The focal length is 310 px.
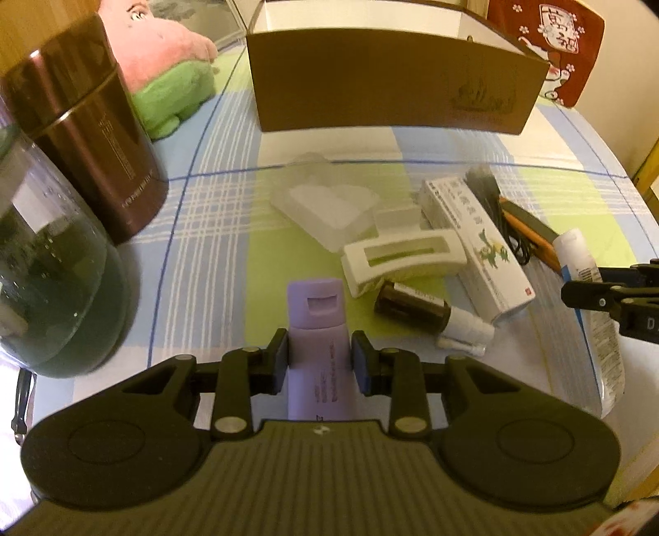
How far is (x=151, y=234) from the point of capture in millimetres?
245

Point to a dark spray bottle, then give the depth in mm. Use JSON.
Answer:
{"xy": [416, 307], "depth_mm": 182}

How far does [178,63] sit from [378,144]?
0.786 ft

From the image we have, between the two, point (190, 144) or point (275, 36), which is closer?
point (275, 36)

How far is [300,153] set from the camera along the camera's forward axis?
11.59 inches

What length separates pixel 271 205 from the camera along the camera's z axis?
0.26 meters

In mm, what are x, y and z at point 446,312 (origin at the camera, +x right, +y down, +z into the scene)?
(79, 32, 180)

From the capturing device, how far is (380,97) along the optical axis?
283 mm

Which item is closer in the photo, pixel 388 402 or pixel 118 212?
pixel 388 402

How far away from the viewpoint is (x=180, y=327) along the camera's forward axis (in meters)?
0.20

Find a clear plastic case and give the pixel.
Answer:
(325, 206)

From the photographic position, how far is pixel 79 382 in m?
0.17

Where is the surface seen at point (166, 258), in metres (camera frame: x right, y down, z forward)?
(-0.129, -0.003, 0.232)

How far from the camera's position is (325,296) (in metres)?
0.14

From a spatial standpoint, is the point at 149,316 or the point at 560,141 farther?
the point at 560,141

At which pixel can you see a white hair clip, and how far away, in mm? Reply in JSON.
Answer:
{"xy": [404, 264], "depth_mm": 194}

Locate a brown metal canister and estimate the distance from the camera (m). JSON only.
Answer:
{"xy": [91, 149], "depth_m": 0.162}

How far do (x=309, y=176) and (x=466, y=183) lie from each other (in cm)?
14.3

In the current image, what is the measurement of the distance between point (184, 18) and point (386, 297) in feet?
1.77

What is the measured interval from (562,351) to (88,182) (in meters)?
0.39

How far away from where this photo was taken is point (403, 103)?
291 millimetres

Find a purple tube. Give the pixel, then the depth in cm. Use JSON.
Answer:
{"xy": [316, 326], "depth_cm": 13.3}
